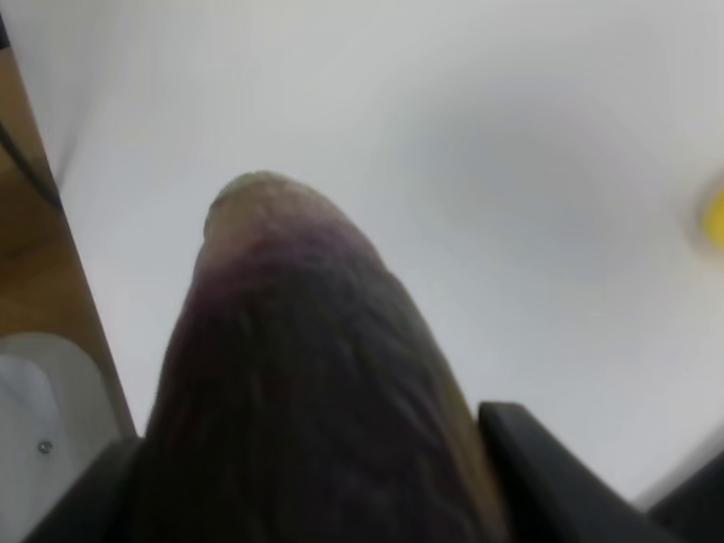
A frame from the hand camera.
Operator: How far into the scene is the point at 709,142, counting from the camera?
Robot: 376 millimetres.
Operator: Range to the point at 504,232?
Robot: 385 millimetres.
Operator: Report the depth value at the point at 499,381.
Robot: 369 millimetres.
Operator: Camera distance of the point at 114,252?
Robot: 418 millimetres.
